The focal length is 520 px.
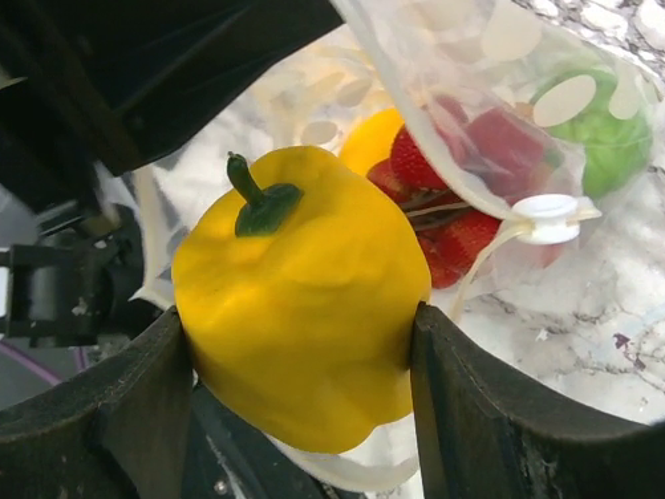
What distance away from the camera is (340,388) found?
5.59 inches

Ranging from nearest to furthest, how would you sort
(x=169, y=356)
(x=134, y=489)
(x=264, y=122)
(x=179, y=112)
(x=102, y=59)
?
(x=134, y=489) → (x=169, y=356) → (x=102, y=59) → (x=179, y=112) → (x=264, y=122)

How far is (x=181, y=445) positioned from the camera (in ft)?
0.35

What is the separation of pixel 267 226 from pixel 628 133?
0.21 meters

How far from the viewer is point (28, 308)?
366mm

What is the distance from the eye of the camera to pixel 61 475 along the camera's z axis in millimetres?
62

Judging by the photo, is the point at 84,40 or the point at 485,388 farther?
the point at 84,40

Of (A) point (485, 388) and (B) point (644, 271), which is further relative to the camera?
(B) point (644, 271)

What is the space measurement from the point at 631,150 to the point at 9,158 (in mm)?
276

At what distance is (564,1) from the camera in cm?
36.0

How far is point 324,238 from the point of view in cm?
12.4

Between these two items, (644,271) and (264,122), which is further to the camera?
(264,122)

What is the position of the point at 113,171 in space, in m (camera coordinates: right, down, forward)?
(-0.059, -0.021, 0.140)

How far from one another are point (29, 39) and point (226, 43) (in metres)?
0.06

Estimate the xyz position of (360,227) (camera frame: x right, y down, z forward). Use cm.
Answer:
(0.7, -0.5, 12.8)

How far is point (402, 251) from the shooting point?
0.13 m

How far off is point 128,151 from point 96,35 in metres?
0.03

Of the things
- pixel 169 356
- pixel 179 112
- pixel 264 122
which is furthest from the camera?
pixel 264 122

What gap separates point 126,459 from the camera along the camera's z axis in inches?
3.14

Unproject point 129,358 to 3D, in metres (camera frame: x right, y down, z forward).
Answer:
(-0.040, 0.021, 0.102)

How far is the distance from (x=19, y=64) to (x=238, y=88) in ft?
0.22

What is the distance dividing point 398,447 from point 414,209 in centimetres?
19.0

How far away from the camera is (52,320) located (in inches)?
14.71
